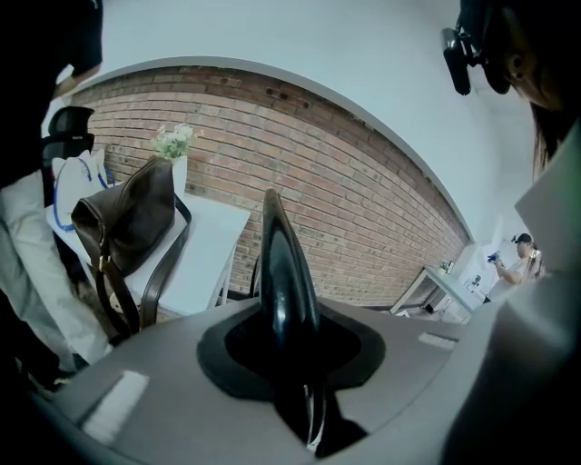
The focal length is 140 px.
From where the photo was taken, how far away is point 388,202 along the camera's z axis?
803 millimetres

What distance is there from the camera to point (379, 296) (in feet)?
4.122

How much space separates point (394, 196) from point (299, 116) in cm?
77.7

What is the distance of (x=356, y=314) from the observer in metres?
0.073

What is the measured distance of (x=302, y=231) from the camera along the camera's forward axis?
81.3 centimetres

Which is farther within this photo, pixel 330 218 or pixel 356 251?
pixel 356 251

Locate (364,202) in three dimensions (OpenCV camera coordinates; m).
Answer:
(0.453, -0.167, 0.785)

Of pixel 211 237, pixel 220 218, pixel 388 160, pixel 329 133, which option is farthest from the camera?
pixel 388 160

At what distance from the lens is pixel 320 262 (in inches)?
36.54

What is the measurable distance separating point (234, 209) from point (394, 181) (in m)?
0.996

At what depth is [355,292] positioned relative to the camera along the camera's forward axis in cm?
114.3

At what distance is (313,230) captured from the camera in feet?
2.685

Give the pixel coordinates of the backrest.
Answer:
[278, 264]

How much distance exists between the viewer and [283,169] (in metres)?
0.657

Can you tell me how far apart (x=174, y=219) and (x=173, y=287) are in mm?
261

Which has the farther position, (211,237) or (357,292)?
(357,292)

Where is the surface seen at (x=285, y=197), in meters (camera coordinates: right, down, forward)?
(-0.034, -0.173, 0.718)

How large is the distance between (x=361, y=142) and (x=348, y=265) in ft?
2.747
